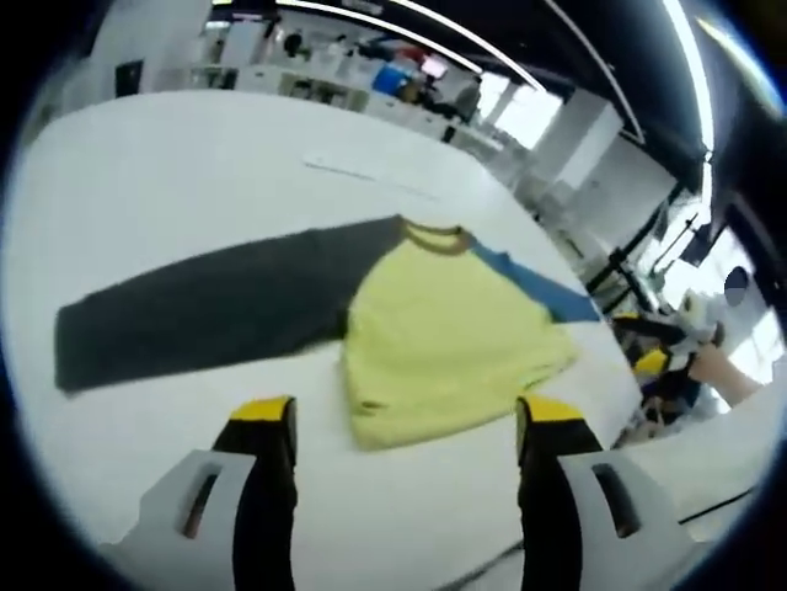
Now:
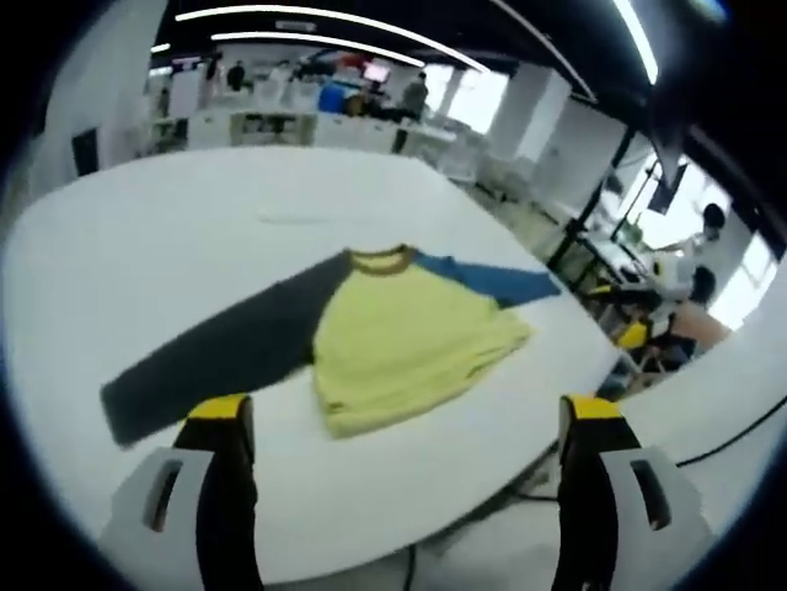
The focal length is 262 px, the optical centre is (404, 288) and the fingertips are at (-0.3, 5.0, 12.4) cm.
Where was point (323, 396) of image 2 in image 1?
[353, 387]
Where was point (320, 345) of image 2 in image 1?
[357, 318]
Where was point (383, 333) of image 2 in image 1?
[435, 319]
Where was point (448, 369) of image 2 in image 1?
[503, 380]
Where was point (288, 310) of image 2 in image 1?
[322, 265]
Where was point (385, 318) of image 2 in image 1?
[438, 302]
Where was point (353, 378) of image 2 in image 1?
[396, 369]
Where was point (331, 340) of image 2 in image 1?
[372, 315]
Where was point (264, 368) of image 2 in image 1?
[280, 331]
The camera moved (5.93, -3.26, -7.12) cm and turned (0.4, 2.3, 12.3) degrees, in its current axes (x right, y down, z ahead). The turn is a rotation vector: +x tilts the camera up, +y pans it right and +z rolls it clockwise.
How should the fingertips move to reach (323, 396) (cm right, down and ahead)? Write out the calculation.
Match in image 1: (353, 387)
Lens distortion: too large to triangulate
Estimated depth ≈ 26.3 cm
Right of the camera ≈ -9.1 cm
Down from the camera ≈ 12.0 cm
Offset = (right, down, depth) − fingertips = (-9.1, 12.0, 26.3) − (-0.3, 5.0, 12.4) = (-8.8, 7.0, 13.9) cm
Between the fingers? no
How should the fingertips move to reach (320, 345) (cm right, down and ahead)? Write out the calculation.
Match in image 1: (357, 318)
Lens distortion: too large to triangulate
Estimated depth ≈ 30.9 cm
Right of the camera ≈ -10.5 cm
Down from the camera ≈ 7.1 cm
Offset = (right, down, depth) − fingertips = (-10.5, 7.1, 30.9) − (-0.3, 5.0, 12.4) = (-10.2, 2.1, 18.5) cm
Between the fingers? no
